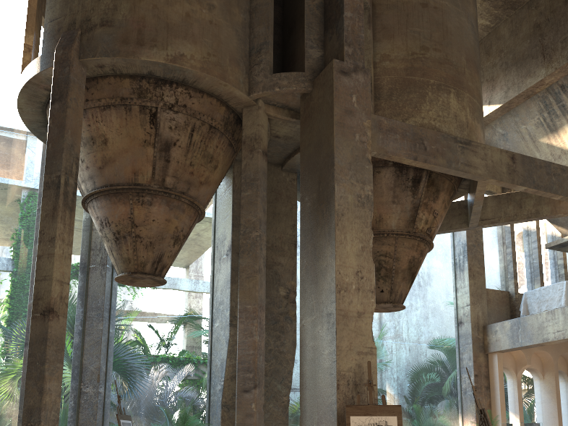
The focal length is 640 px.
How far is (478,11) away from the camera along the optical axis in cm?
1657

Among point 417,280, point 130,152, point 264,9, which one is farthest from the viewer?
point 417,280

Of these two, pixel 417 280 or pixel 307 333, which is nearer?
pixel 307 333

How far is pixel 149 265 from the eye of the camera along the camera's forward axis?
1011 centimetres

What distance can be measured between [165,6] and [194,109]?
1448 millimetres

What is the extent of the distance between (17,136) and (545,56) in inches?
1573

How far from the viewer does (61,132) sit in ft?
29.4

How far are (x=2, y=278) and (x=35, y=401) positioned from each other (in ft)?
172

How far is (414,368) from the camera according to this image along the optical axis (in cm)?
5458

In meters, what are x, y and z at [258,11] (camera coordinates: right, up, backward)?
(-0.40, 3.14, -10.71)

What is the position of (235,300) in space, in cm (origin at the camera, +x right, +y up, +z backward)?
(-89, -159, -1150)

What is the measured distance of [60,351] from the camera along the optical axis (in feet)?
26.6

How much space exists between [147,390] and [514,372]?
3012 centimetres

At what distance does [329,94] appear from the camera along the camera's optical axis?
31.1 ft

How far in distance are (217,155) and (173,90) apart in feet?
4.14

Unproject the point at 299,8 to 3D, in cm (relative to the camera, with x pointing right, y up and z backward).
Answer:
(32, 393, -1314)

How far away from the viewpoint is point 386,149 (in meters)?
10.6

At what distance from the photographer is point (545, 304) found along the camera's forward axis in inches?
591

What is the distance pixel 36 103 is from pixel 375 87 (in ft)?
18.5

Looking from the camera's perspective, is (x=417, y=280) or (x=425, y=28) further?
(x=417, y=280)

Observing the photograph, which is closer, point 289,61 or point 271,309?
point 271,309

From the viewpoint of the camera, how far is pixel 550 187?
1206 centimetres

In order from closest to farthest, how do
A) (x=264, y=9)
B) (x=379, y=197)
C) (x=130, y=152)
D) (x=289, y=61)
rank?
(x=130, y=152), (x=264, y=9), (x=379, y=197), (x=289, y=61)
